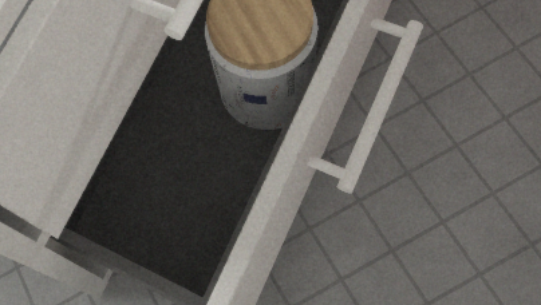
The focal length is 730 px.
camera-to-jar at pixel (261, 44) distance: 48.8 centimetres
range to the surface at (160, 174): 60.4 centimetres
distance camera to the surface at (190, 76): 63.0 centimetres
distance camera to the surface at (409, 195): 61.1 centimetres
